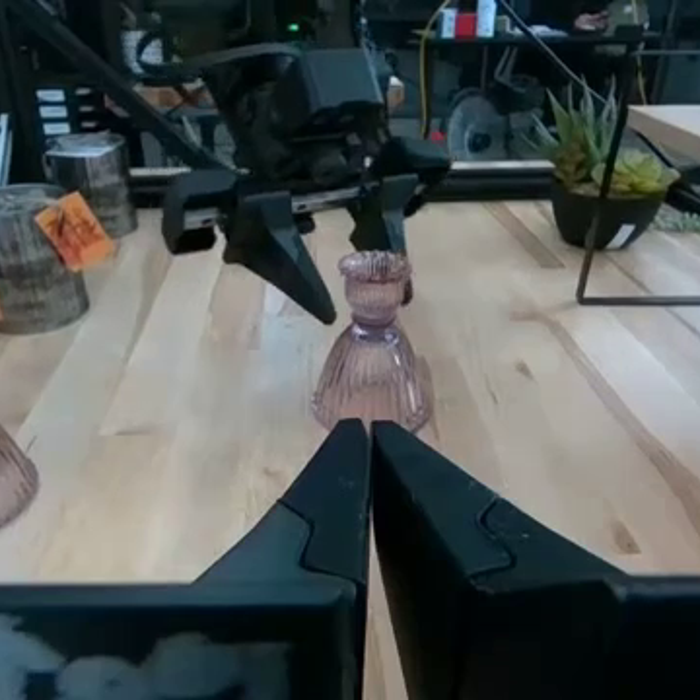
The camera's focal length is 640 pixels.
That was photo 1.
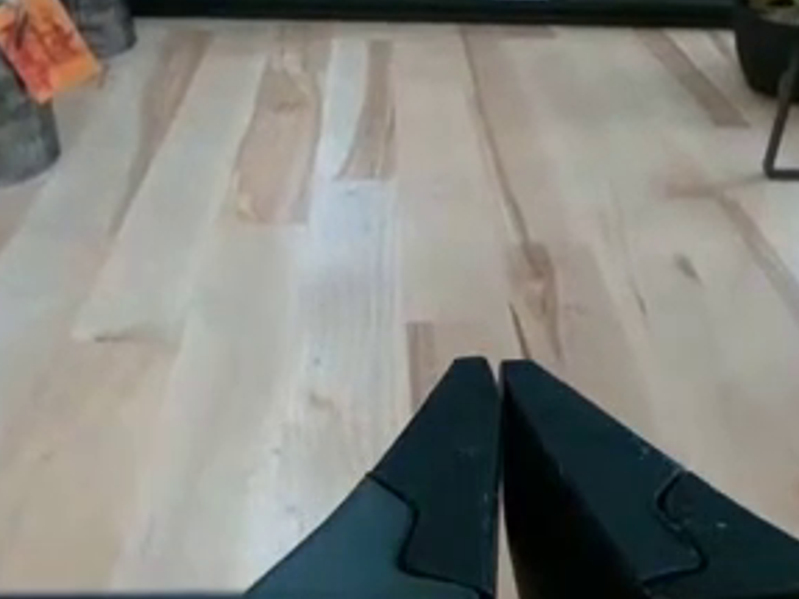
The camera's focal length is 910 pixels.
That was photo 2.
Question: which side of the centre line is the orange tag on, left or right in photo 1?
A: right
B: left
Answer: B

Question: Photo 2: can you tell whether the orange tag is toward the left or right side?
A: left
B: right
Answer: A

